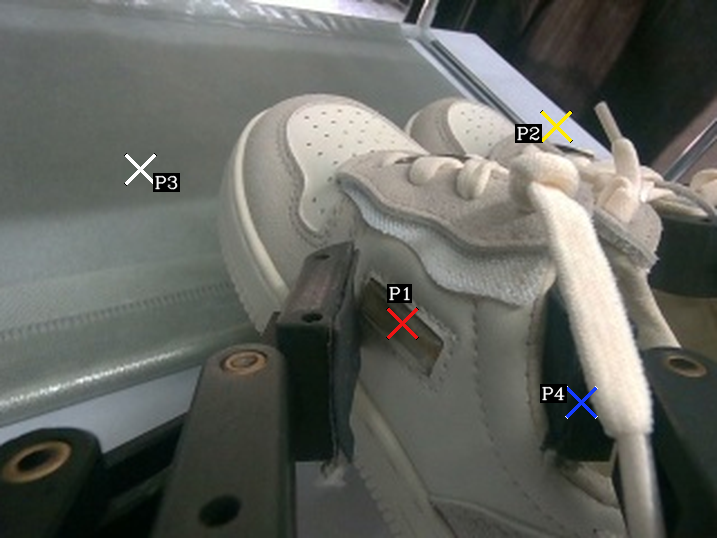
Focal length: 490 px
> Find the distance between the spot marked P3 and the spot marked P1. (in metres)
0.168 m.
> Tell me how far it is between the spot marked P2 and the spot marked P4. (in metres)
0.405 m.
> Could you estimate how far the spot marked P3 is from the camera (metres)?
0.217 m.
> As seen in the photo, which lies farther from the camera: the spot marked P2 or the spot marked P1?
The spot marked P2.
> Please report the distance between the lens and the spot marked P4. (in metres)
0.068 m.
